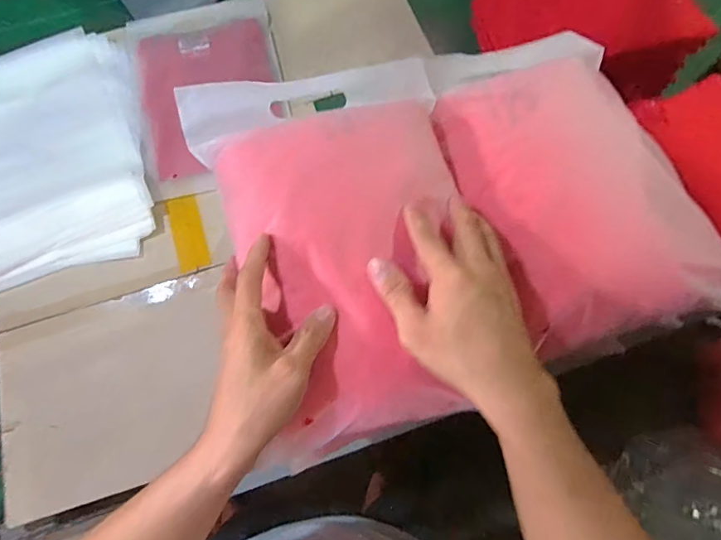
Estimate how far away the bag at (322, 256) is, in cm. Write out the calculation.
Endpoints: (300, 81), (377, 438)
Physical span ≈ 30.6 cm
Apparent span = √((377 − 300)² + (438 − 81)²) = 365 px
Focal length ≈ 460 px
Depth = focal length × physical span ÷ apparent span = 460 × 30.6 ÷ 365 = 38.6 cm
